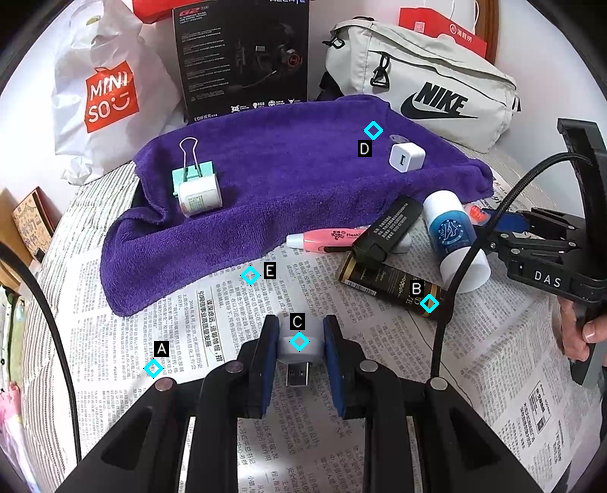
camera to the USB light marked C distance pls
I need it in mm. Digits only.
101
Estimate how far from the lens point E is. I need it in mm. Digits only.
148
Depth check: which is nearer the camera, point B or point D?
point B
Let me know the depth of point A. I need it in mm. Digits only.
109
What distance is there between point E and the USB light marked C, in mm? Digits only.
64
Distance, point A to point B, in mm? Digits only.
171
